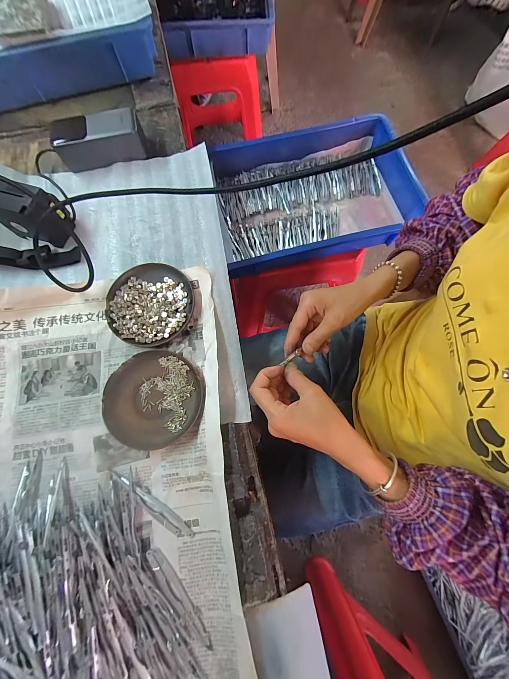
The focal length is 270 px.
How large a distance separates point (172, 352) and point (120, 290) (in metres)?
0.116

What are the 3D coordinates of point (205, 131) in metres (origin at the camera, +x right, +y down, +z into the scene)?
(-0.217, -0.916, 1.190)

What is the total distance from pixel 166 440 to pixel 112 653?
196mm

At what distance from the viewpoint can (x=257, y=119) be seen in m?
0.845

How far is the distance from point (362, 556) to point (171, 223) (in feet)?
3.380

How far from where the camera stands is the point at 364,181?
0.617 metres

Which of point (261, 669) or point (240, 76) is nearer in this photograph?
point (261, 669)

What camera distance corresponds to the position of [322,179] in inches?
23.84

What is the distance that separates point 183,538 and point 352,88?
1.859 meters

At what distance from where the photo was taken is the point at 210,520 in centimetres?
30.7

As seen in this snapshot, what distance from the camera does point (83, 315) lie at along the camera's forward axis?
0.372m

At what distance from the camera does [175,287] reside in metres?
0.375

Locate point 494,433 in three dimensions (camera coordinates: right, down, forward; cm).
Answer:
(20.3, 7.9, 22.7)

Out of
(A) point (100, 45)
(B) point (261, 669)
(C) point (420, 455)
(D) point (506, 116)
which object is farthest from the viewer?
(D) point (506, 116)

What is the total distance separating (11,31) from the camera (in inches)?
14.99

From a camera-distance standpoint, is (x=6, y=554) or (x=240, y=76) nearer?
(x=6, y=554)

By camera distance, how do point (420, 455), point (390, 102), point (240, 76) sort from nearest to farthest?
point (420, 455)
point (240, 76)
point (390, 102)

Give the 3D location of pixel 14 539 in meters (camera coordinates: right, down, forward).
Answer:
(-0.250, 0.209, 0.280)

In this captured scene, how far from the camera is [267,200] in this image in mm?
593

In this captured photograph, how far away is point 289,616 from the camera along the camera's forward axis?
28.4 centimetres

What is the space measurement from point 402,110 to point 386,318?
1466mm

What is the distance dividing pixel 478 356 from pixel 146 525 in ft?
1.272
